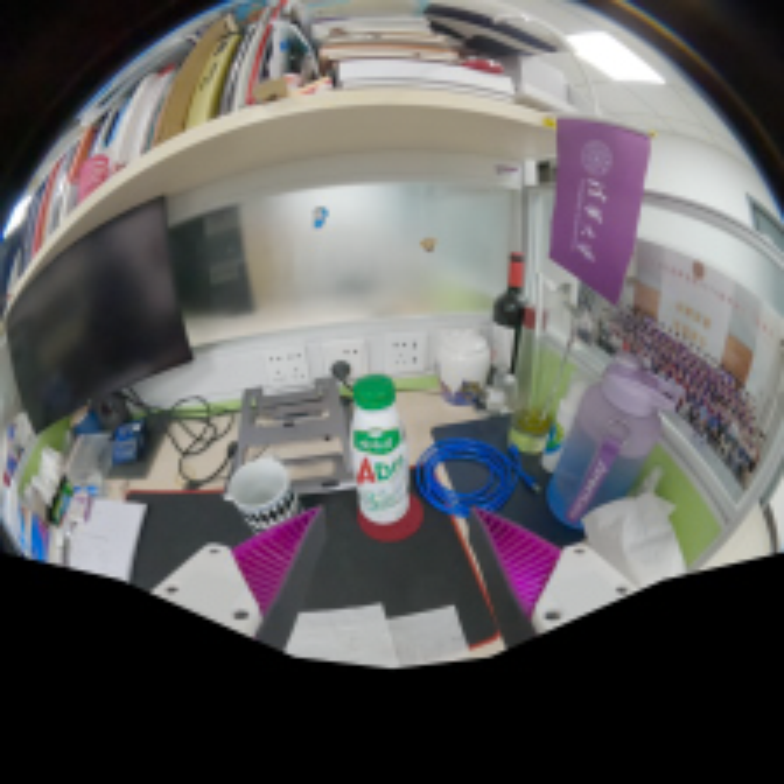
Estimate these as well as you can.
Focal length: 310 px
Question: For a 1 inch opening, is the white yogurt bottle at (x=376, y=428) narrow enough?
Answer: no

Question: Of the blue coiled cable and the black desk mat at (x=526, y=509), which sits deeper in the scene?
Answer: the blue coiled cable

